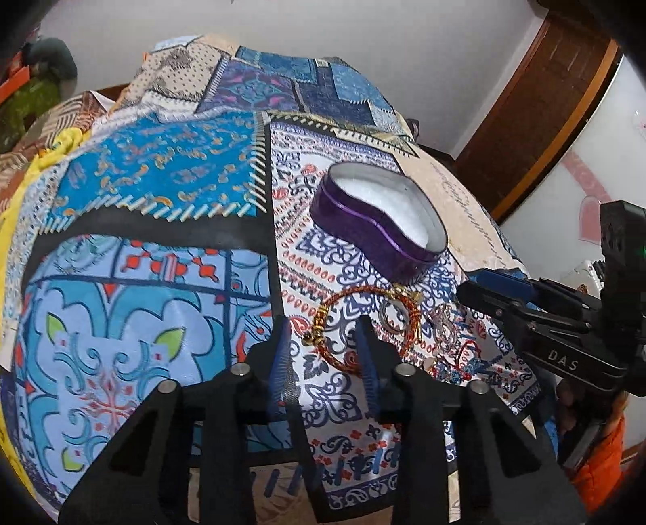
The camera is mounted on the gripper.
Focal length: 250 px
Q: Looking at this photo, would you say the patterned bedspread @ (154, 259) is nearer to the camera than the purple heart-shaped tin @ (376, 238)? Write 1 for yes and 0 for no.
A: 1
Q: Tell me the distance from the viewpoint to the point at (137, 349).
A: ~8.7cm
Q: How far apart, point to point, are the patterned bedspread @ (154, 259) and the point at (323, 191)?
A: ~11.3cm
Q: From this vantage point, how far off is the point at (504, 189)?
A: ~143.2cm
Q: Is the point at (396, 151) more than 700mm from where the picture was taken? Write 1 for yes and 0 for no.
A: 0
